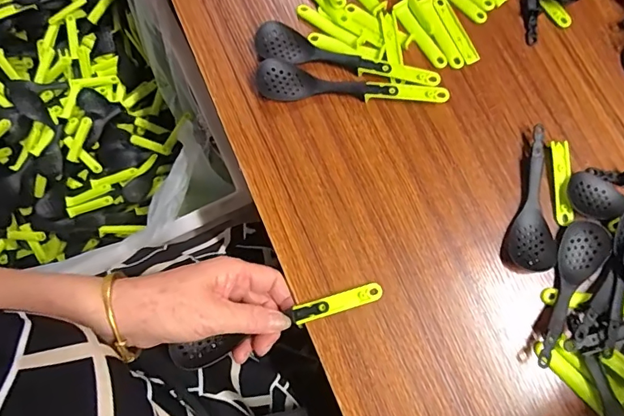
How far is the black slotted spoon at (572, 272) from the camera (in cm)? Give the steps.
Edge pixels: (611, 238), (540, 362)
Actual size across the view ≈ 12.0 cm
Apparent size = √((611 − 540)² + (362 − 238)²) = 143 px
Focal length ≈ 450 px
Depth = focal length × actual size ÷ apparent size = 450 × 12.0 ÷ 143 = 37.8 cm
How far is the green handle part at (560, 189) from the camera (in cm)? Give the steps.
Edge pixels: (558, 141), (565, 226)
Actual size across the view ≈ 7.7 cm
Apparent size = √((565 − 558)² + (226 − 141)²) = 85 px
Depth = focal length × actual size ÷ apparent size = 450 × 7.7 ÷ 85 = 40.8 cm
